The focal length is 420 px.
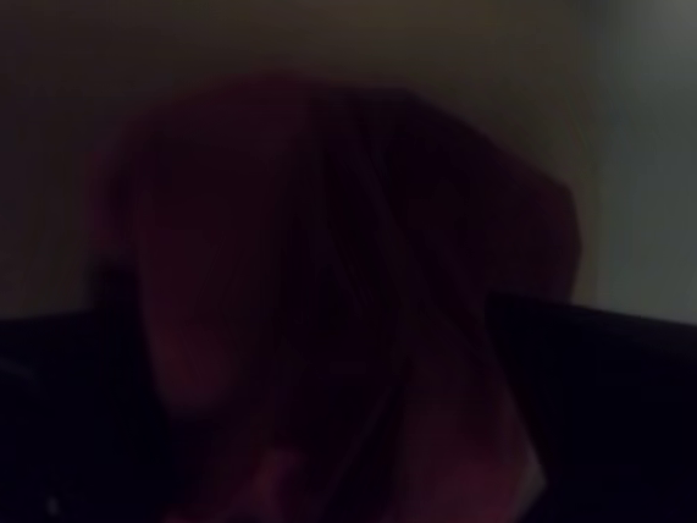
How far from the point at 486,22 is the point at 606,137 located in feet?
0.934

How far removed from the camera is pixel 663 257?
43.9 cm

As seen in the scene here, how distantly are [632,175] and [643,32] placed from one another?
19.7 cm

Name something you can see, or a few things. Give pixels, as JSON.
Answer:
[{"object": "red cloth", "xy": [331, 221]}]

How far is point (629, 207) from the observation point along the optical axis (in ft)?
1.520

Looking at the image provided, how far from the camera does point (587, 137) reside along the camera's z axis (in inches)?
12.42

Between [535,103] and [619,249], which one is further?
[619,249]

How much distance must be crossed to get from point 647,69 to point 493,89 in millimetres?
410

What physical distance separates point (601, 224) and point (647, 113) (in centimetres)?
18.9

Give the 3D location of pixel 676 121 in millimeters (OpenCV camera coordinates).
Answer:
(417, -160, 389)

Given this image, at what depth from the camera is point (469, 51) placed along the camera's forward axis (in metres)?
0.172

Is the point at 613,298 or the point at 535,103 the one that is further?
the point at 613,298

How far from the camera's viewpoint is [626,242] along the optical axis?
18.71 inches

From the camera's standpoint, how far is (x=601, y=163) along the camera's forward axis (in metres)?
0.362

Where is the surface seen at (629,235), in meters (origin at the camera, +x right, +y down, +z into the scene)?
(0.374, -0.022, 0.471)

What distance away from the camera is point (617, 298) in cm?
49.8

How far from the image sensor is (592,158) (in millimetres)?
332
